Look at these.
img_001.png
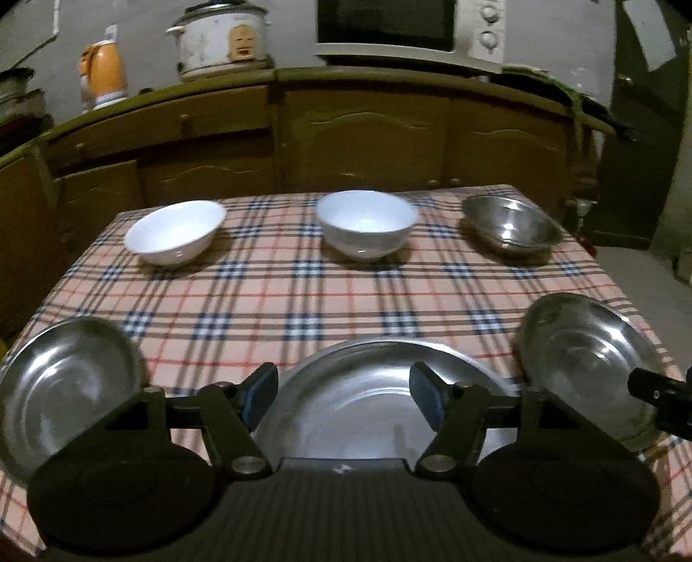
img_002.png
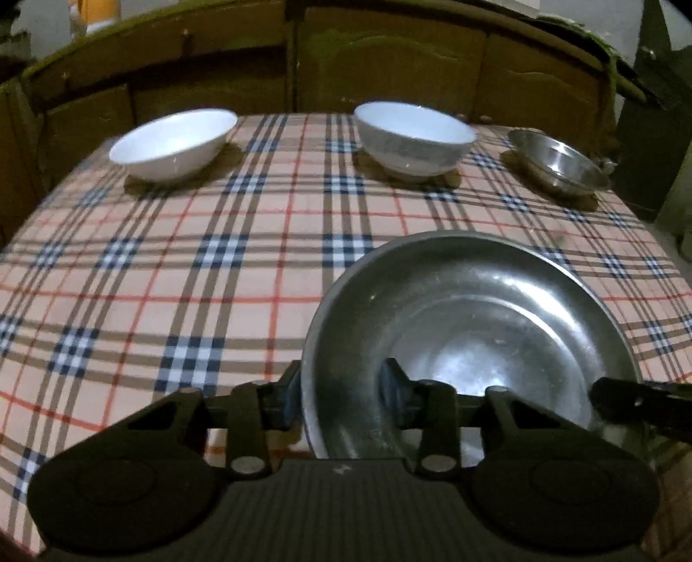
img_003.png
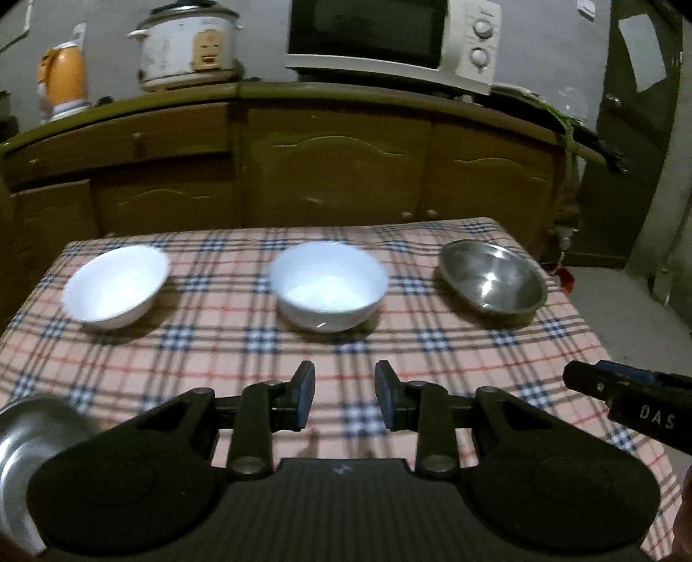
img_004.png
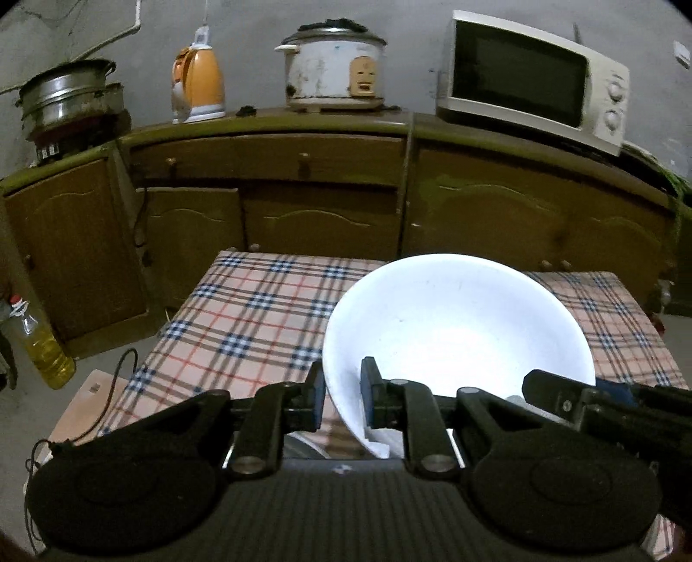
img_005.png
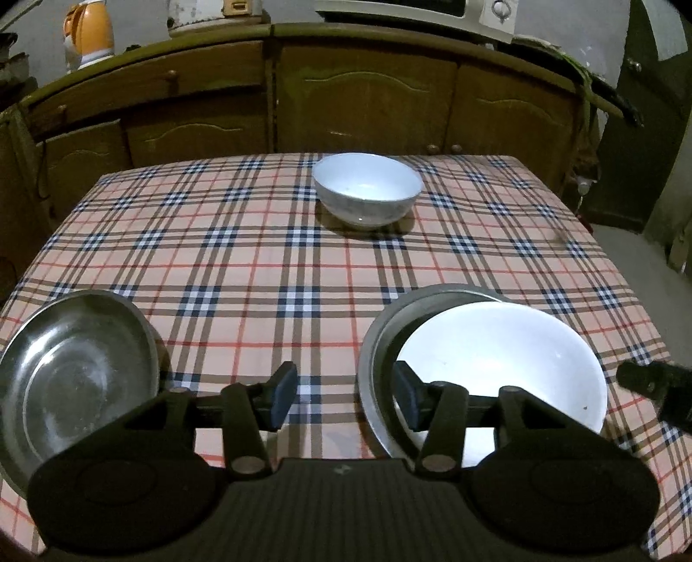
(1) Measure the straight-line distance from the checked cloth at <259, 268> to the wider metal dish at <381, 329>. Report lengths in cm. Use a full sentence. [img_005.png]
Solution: The straight-line distance between the checked cloth at <259, 268> and the wider metal dish at <381, 329> is 13.7 centimeters.
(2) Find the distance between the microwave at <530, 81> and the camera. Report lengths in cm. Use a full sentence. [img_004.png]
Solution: The depth at the microwave at <530, 81> is 45.2 centimeters.
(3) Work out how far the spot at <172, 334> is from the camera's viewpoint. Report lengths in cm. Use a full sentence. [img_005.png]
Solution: The spot at <172, 334> sits 24.1 centimeters from the camera.
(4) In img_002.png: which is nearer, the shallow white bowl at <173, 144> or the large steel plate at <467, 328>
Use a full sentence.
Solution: Comparing the shallow white bowl at <173, 144> with the large steel plate at <467, 328>, the nearer to the camera is the large steel plate.
